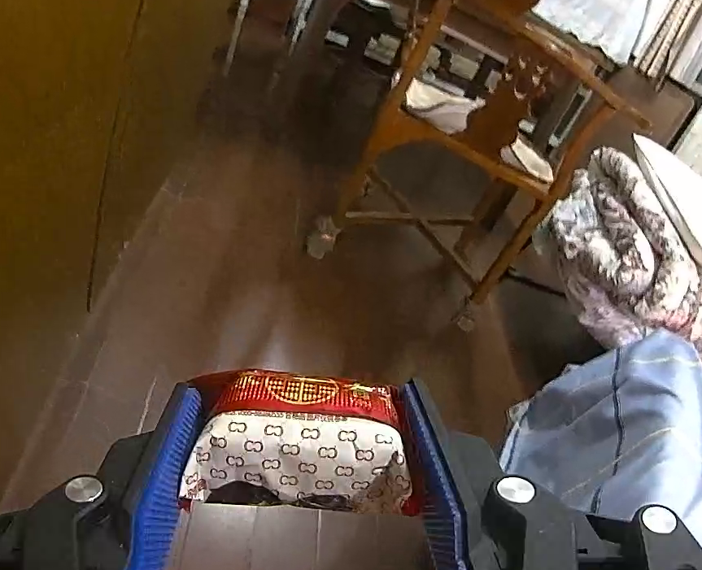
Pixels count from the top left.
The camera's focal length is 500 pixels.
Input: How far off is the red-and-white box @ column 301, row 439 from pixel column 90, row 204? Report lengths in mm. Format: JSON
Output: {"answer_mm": 527}
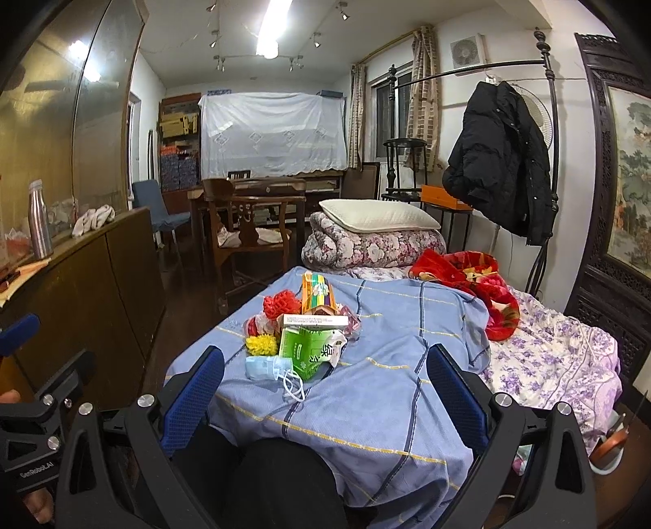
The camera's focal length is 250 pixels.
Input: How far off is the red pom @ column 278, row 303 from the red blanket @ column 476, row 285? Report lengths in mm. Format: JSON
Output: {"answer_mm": 855}
